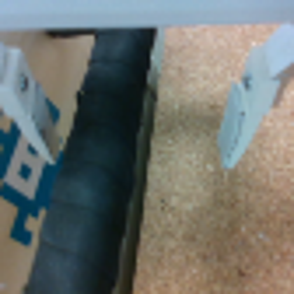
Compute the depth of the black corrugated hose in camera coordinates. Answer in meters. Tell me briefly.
The black corrugated hose has a depth from the camera of 0.127 m.

